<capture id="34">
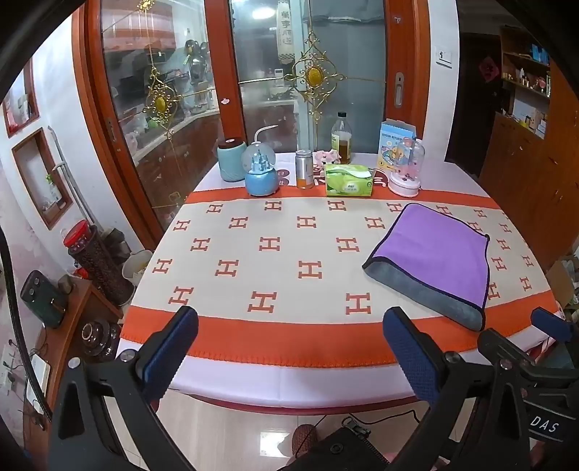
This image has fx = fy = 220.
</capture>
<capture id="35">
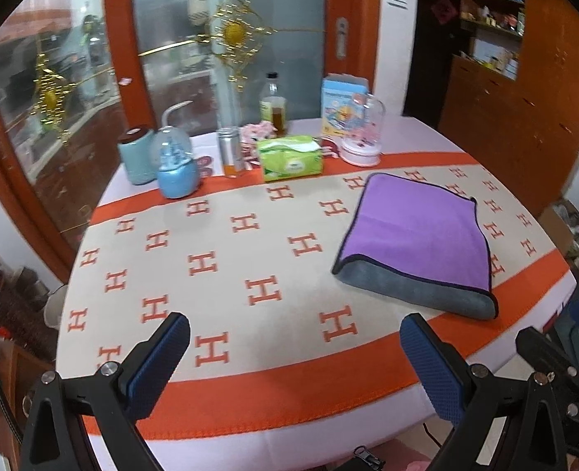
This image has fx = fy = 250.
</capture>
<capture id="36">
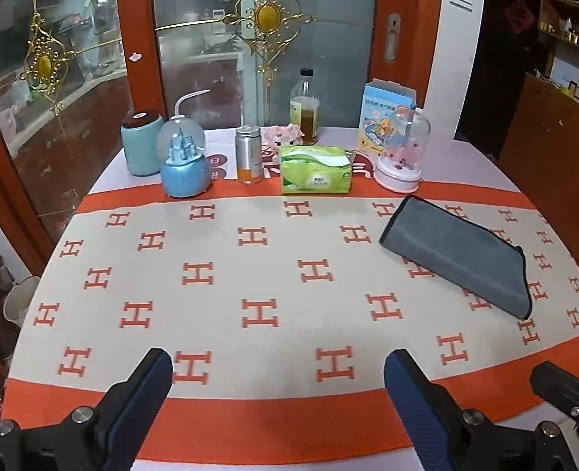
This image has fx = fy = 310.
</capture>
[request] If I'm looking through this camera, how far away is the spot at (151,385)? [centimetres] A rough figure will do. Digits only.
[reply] 9
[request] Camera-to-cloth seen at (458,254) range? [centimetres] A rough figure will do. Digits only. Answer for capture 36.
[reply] 47
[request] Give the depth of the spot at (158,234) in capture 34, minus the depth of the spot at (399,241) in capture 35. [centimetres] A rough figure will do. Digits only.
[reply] 91
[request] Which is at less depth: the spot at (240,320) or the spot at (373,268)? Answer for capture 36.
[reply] spot at (240,320)
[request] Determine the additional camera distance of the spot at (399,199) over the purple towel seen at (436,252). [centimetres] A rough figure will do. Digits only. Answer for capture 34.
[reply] 16
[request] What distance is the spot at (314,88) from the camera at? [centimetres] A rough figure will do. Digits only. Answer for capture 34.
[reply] 72
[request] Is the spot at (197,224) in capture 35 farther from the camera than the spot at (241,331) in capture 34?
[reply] yes
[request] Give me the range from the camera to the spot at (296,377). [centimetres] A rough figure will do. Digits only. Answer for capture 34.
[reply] 30
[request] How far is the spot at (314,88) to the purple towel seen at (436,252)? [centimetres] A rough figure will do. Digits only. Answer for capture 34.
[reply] 74
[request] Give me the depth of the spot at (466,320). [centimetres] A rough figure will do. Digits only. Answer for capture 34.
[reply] 30
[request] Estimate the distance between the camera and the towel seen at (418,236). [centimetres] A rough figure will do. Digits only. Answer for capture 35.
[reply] 43
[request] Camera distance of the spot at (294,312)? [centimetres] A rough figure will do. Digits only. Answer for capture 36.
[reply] 40
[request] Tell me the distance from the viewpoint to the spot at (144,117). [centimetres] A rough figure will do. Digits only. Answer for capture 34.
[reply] 80
